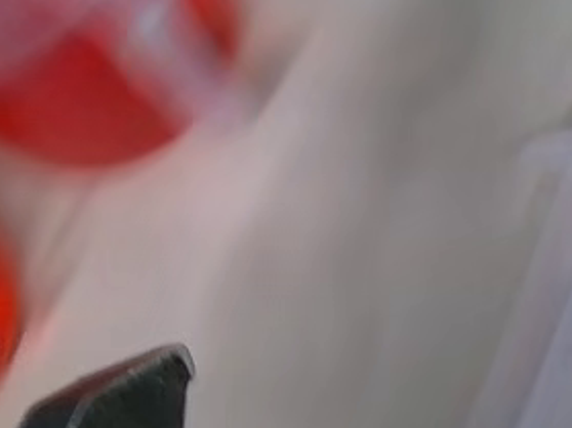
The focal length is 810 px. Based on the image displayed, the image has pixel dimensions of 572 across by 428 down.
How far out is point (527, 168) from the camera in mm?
180

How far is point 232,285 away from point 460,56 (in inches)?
3.04

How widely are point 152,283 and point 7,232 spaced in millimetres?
41

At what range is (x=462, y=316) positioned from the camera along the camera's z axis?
17.4 centimetres

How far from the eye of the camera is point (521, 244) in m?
0.174

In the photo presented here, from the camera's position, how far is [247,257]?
19.6 cm

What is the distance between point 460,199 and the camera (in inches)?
7.22

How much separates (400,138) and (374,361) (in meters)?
0.054

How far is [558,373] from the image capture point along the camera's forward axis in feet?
0.522

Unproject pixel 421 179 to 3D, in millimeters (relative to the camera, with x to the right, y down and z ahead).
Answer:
(32, -8, 188)

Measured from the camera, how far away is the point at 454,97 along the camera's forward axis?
19.2cm

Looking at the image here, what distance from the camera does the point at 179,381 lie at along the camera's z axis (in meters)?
0.102

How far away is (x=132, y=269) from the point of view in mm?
203

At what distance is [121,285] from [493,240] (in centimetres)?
9.0

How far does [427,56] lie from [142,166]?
0.248 ft

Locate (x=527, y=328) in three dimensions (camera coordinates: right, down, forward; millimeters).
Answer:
(51, 24, 166)

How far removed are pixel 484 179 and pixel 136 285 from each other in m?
0.087

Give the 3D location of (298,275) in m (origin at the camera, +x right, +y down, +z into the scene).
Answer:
(0.003, 0.015, 0.191)
